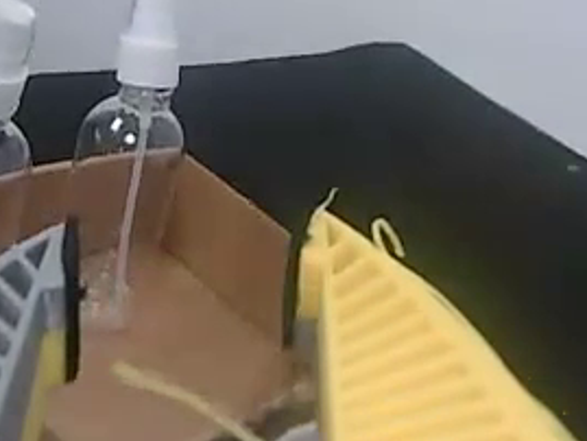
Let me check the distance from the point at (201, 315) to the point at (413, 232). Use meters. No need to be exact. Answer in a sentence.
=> Between the point at (201, 315) and the point at (413, 232), the distance is 0.20 m.
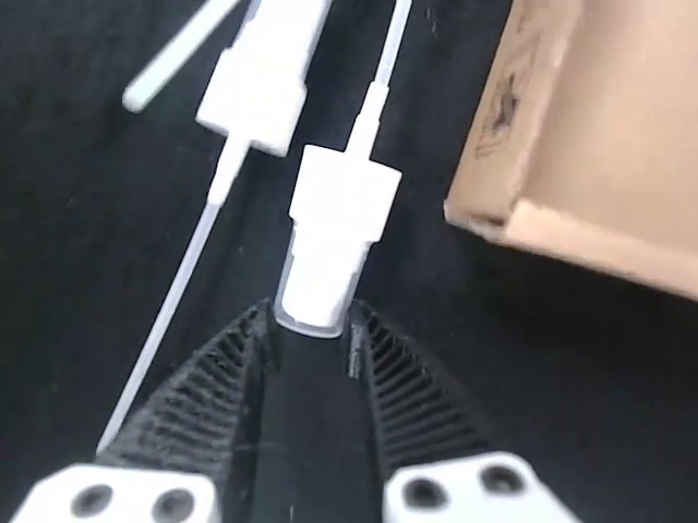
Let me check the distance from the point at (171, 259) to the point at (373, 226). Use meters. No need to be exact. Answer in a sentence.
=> Between the point at (171, 259) and the point at (373, 226), the distance is 0.06 m.
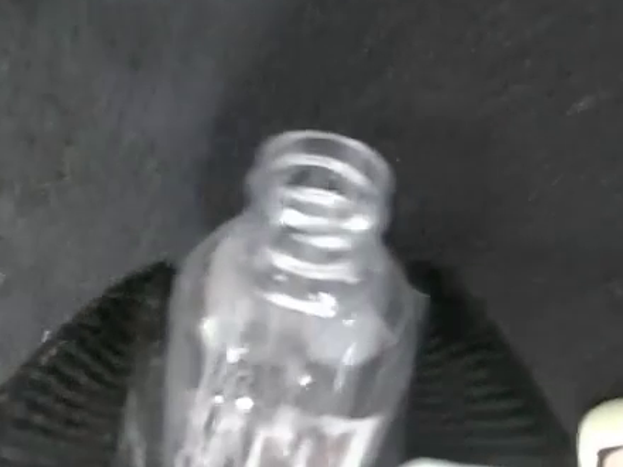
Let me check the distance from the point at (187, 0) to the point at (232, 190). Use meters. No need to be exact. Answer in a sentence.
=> Between the point at (187, 0) and the point at (232, 190), the distance is 0.03 m.
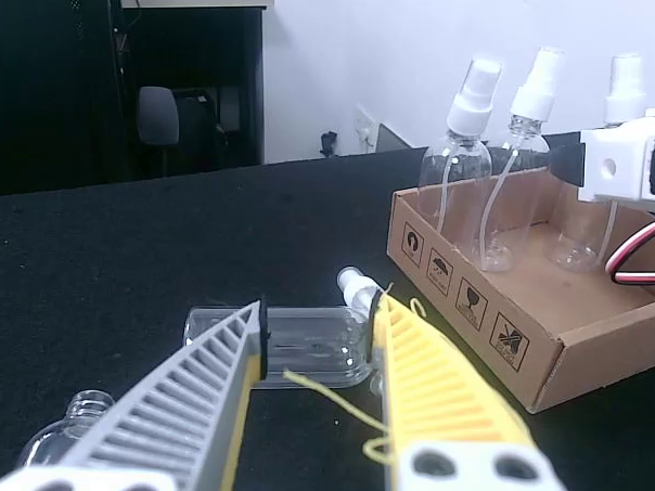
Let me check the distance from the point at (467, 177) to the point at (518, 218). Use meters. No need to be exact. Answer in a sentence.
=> Between the point at (467, 177) and the point at (518, 218), the distance is 0.07 m.
